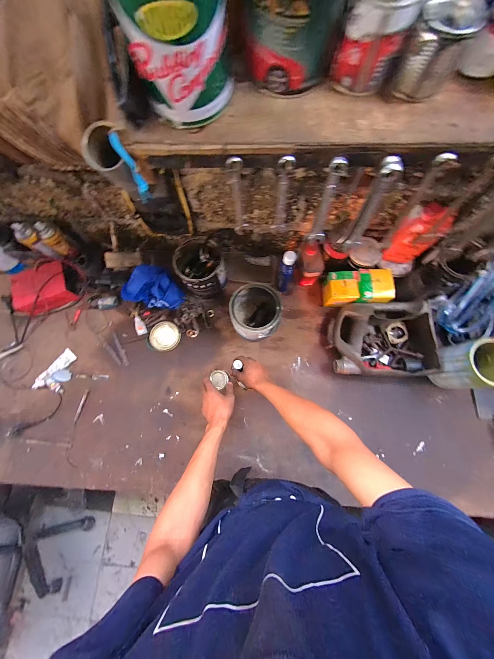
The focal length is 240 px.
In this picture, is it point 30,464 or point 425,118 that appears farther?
point 30,464

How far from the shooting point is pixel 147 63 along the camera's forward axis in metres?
0.237

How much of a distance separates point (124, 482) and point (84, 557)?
992 millimetres

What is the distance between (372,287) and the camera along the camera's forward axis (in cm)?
72.9

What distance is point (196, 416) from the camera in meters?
0.755

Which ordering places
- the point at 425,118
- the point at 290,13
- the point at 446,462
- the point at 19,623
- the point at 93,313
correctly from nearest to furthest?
the point at 290,13 → the point at 425,118 → the point at 446,462 → the point at 93,313 → the point at 19,623

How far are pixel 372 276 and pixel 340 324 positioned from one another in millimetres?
173

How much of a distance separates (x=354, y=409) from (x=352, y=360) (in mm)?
171

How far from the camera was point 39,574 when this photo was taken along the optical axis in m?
1.137

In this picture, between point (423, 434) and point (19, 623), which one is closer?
point (423, 434)

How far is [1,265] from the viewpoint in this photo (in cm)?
84.2

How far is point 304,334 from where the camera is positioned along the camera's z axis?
0.821 metres

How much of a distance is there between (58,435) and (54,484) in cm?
13.5

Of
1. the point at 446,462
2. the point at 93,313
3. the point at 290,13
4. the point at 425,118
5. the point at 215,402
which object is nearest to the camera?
the point at 290,13

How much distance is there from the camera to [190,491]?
42.7cm

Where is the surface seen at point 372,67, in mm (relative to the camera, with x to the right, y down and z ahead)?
(143, -299, 269)

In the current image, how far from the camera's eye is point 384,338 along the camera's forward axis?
2.550 ft

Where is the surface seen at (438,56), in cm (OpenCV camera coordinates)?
(21.1, -30.0, 25.9)

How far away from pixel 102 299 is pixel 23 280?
0.248 meters

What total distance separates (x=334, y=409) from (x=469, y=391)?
0.426 meters

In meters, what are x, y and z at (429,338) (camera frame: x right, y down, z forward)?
(0.564, 0.028, 0.726)

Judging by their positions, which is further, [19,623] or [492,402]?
[19,623]

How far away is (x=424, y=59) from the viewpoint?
266 millimetres
